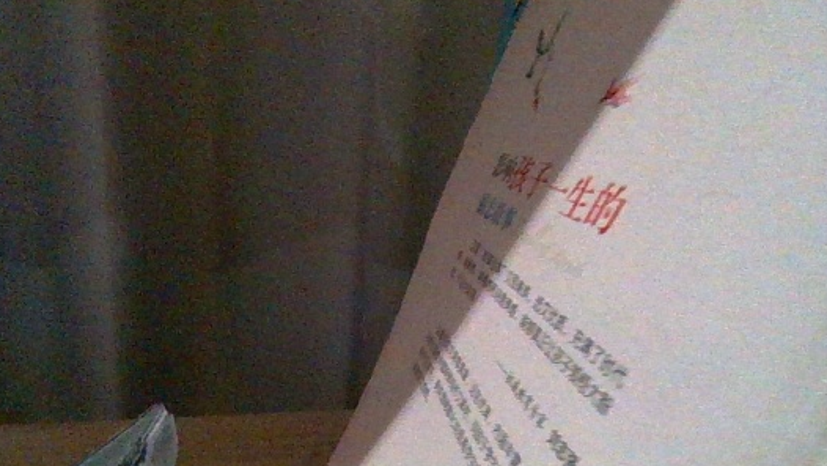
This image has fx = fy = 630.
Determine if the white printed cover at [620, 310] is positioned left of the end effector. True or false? False
